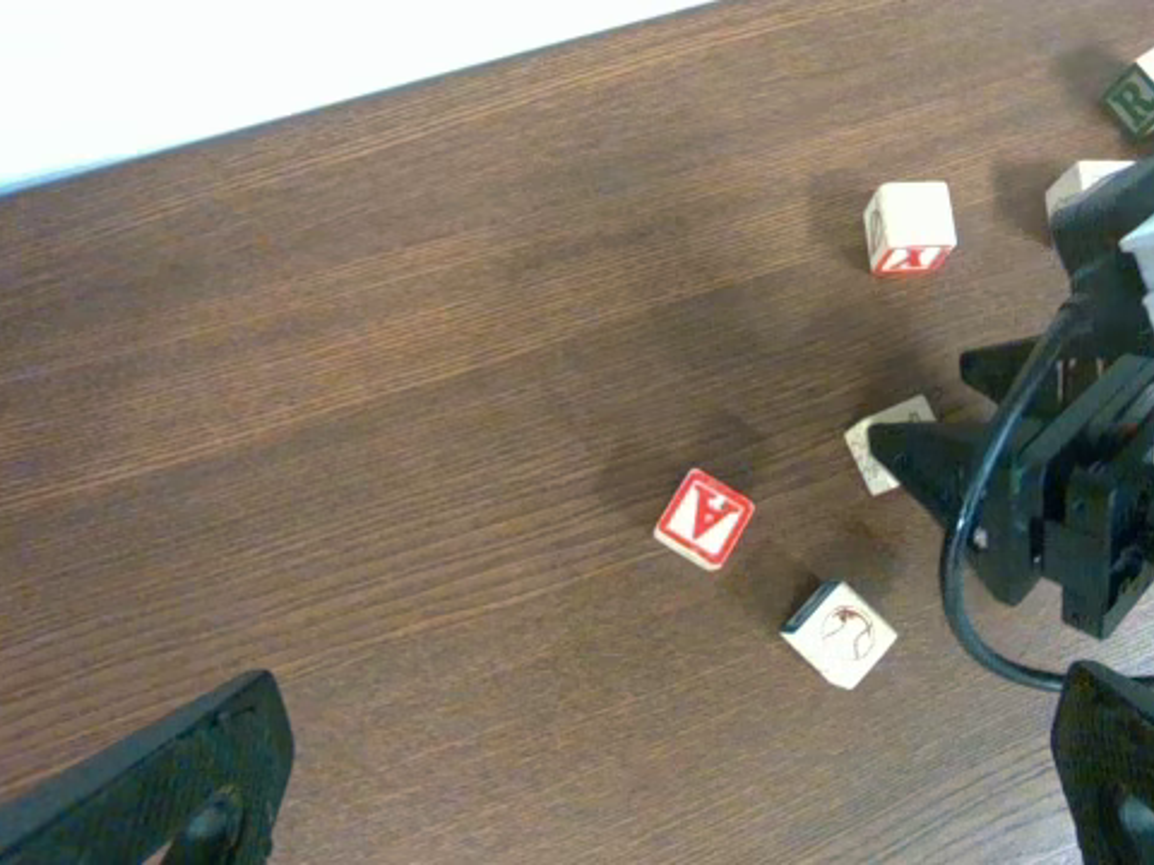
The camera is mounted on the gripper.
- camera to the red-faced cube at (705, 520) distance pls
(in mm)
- About 311 mm
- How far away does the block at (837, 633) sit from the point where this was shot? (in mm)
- About 304 mm
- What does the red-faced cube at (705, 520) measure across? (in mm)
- About 31 mm
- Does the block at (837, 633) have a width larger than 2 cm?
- Yes
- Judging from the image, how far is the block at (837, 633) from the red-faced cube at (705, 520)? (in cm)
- About 6.8 cm
